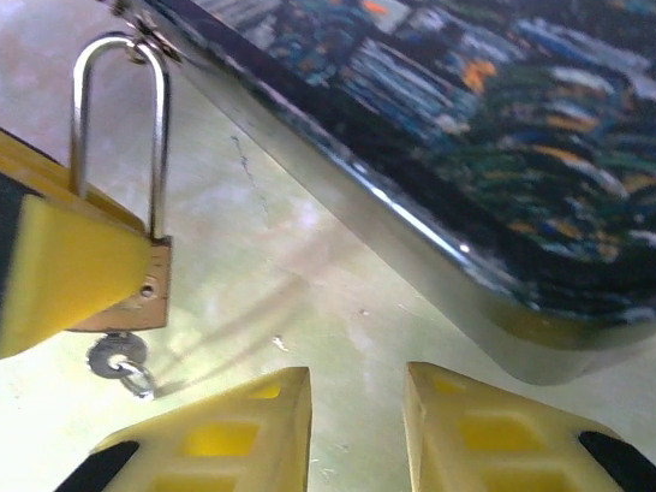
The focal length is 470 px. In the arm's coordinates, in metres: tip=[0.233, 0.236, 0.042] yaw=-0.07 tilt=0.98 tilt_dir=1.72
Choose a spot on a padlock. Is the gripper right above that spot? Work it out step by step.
Padlock: pixel (148, 286)
Where the gripper would land: (394, 404)
Offset right in the image ≈ -0.063 m
Offset up in the image ≈ 0.031 m
Image right, in the arm's axes = (cos(yaw), sin(yaw)) = (cos(-0.07), sin(-0.07)) = (0.998, -0.070)
Image up, in the arm's axes = (-sin(yaw), cos(yaw)) = (0.070, 0.998)
Move = offset right * image right + offset up * image up = -0.063 * (0.998, -0.070) + 0.031 * (0.070, 0.998) = (-0.061, 0.035) m
New position = tip + move = (0.233, 0.236) + (-0.061, 0.035) = (0.172, 0.271) m
Length of the move = sqrt((-0.061)^2 + 0.035^2) = 0.070 m
Lined up (within 0.02 m)? 0.070 >= 0.02, so no
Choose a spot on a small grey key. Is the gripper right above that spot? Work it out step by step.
Small grey key: pixel (114, 356)
Where the gripper would land: (394, 404)
Offset right in the image ≈ -0.083 m
Offset up in the image ≈ 0.016 m
Image right, in the arm's axes = (cos(yaw), sin(yaw)) = (cos(-0.07), sin(-0.07)) = (0.998, -0.070)
Image up, in the arm's axes = (-sin(yaw), cos(yaw)) = (0.070, 0.998)
Move = offset right * image right + offset up * image up = -0.083 * (0.998, -0.070) + 0.016 * (0.070, 0.998) = (-0.082, 0.022) m
New position = tip + move = (0.233, 0.236) + (-0.082, 0.022) = (0.151, 0.258) m
Length of the move = sqrt((-0.082)^2 + 0.022^2) = 0.085 m
Lined up (within 0.02 m)? 0.085 >= 0.02, so no
